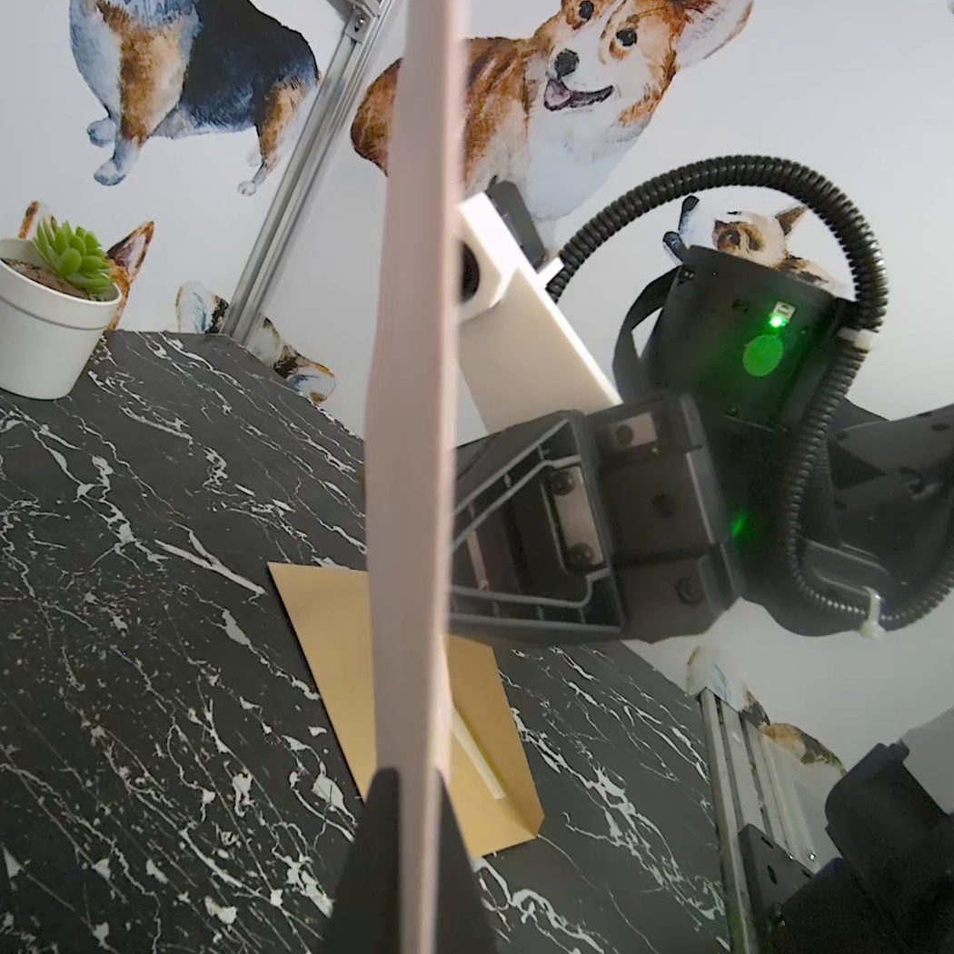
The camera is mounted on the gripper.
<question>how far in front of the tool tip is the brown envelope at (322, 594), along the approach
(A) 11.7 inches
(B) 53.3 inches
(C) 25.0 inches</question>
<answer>A</answer>
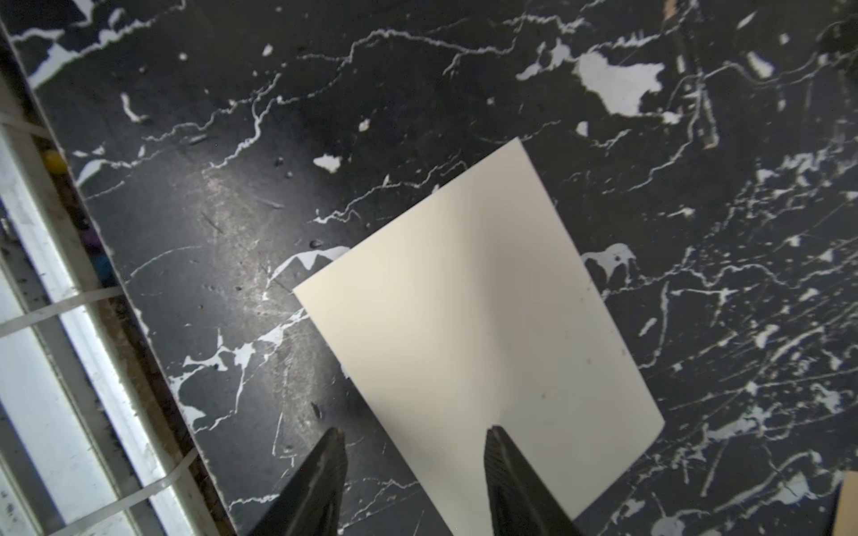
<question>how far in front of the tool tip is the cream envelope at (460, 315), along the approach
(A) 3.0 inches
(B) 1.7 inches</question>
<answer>B</answer>
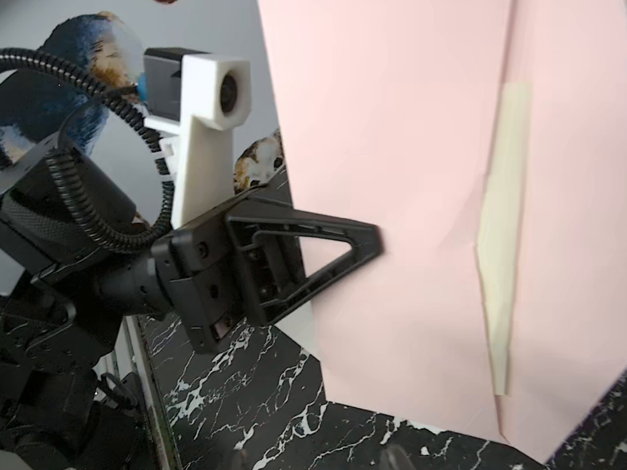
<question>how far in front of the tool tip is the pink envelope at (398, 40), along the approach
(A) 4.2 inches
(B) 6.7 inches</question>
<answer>A</answer>
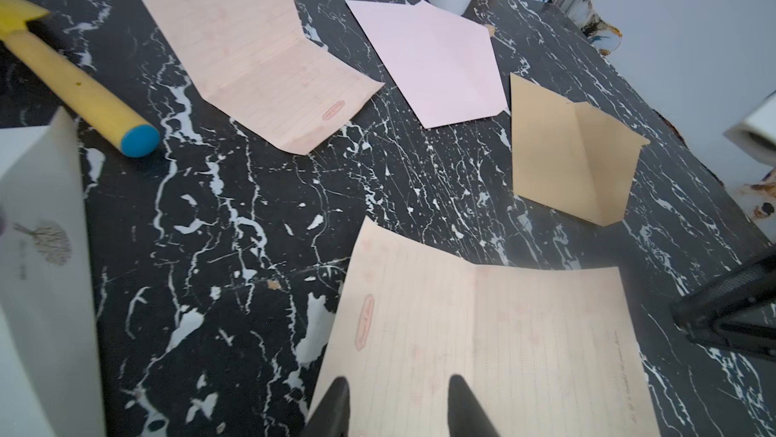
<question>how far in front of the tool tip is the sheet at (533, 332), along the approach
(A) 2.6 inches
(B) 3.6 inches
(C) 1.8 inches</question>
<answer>B</answer>
